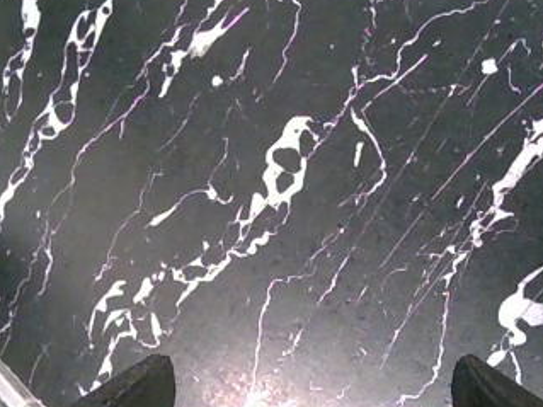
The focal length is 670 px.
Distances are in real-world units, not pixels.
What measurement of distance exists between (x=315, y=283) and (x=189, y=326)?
0.07m

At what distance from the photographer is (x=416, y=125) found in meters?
0.28

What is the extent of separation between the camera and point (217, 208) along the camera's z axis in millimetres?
328

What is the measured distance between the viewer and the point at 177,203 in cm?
34.2

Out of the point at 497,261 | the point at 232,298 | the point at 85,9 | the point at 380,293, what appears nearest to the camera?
the point at 497,261

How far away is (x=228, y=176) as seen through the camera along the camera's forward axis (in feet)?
1.08

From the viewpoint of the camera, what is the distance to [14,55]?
0.43 m

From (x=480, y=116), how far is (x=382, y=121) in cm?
4.3

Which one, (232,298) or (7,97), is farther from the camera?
(7,97)

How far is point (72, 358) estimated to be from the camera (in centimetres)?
35.5

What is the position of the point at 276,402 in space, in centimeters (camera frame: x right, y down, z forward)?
(0.2, 8.8, 28.8)

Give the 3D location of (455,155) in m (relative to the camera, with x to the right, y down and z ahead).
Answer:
(0.075, -0.019, 0.272)

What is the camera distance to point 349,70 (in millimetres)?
308

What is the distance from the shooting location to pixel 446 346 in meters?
0.26

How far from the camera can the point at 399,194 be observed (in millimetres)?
281

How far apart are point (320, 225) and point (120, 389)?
18.9 cm

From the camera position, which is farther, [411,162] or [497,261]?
[411,162]

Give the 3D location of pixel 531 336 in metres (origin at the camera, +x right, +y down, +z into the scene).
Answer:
(0.098, 0.049, 0.240)

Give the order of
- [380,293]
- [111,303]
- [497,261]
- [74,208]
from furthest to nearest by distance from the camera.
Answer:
[74,208] > [111,303] > [380,293] > [497,261]

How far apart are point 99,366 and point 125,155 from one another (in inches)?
4.41

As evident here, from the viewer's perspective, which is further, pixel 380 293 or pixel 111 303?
pixel 111 303

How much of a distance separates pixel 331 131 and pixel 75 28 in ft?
0.62

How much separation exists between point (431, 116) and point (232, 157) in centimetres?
10.0
